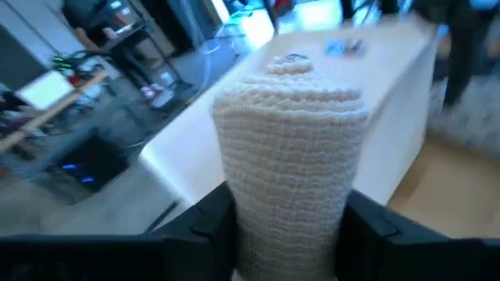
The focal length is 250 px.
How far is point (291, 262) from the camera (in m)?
0.08
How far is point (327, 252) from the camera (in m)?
0.08
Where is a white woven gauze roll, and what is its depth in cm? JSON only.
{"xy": [291, 118], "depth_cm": 6.4}
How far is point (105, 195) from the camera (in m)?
2.78
